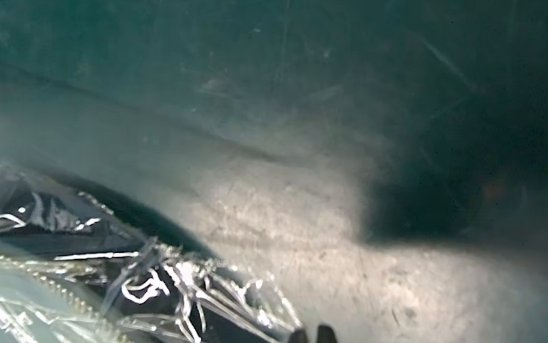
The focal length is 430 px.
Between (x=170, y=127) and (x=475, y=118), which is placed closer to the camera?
(x=475, y=118)

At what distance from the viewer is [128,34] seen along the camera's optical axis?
124 mm

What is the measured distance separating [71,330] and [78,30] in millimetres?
89

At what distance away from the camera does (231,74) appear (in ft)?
0.374

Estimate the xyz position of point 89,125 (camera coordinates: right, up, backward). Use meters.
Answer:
(-0.059, 0.015, -0.142)

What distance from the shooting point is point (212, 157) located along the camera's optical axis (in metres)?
0.125

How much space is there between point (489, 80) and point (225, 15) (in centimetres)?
6.5

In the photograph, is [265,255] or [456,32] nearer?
[456,32]

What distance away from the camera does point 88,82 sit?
5.37 inches

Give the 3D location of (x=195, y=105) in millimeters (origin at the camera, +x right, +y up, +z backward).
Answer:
(-22, 18, -122)

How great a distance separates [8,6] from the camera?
0.459 feet

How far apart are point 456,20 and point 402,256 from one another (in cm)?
5.5

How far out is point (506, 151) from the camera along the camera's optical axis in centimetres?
9.1

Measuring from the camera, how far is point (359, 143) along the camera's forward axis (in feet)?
0.344

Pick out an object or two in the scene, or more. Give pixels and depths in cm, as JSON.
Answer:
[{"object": "wrap", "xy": [22, 287], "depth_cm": 15.1}]

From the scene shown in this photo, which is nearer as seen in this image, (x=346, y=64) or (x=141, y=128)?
(x=346, y=64)

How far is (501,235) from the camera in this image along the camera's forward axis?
97 millimetres

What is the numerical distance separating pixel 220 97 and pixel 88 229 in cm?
6.1
